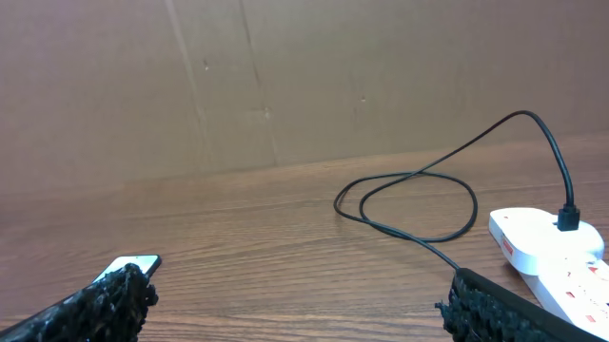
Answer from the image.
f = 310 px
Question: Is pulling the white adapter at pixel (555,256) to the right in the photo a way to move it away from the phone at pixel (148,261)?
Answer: Yes

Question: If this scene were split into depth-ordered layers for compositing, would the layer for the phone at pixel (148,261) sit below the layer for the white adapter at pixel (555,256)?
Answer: Yes

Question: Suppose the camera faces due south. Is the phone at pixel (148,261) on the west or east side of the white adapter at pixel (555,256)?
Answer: East

